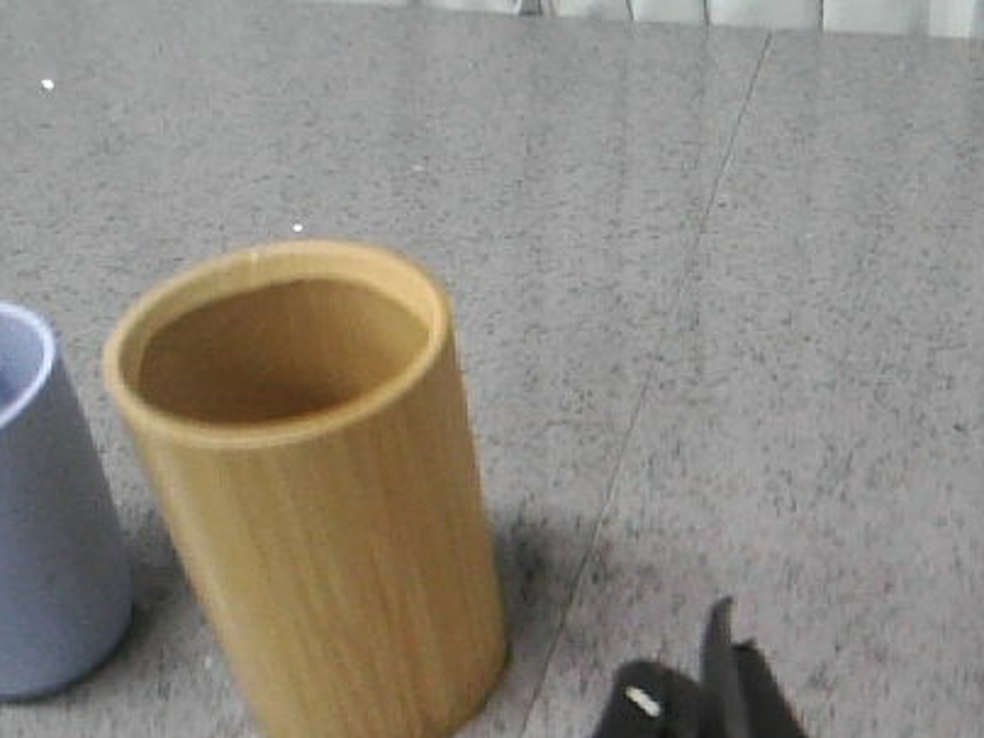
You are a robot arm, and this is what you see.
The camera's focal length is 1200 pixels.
**Pushing the blue cup in a straight line until it touches the bamboo cylinder @ (x=281, y=381): which way does the blue cup travel in the camera's view, right or left? Format: JSON**
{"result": "right"}

**Between the blue cup and the bamboo cylinder @ (x=281, y=381), which would max() with key set to pixel x return, the bamboo cylinder @ (x=281, y=381) or the blue cup? Format: JSON**
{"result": "the bamboo cylinder"}

**If paint floods the photo upward from the bottom, does the bamboo cylinder @ (x=281, y=381) stay clear of it longer than the blue cup? Format: JSON**
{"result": "yes"}

